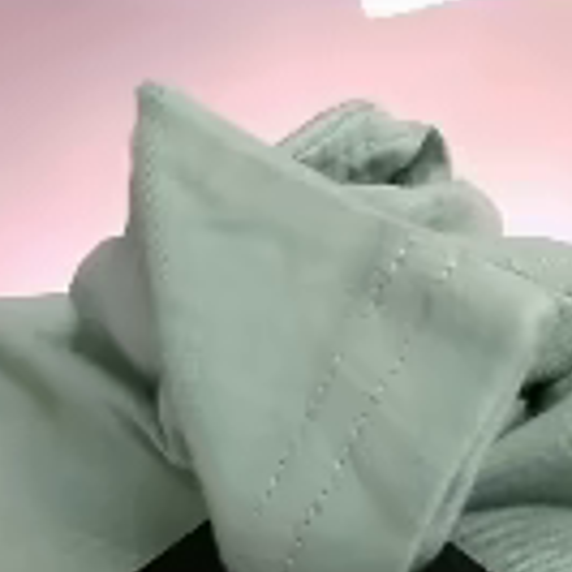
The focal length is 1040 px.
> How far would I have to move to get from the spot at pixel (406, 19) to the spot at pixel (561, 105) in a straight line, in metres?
0.082 m
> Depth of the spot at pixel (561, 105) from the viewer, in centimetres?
44.4 cm
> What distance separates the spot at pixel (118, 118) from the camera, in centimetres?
47.3 cm
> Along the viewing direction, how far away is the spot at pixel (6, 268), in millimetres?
447 mm
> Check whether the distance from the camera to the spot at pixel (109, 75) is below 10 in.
no
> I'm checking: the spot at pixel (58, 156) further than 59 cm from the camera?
no
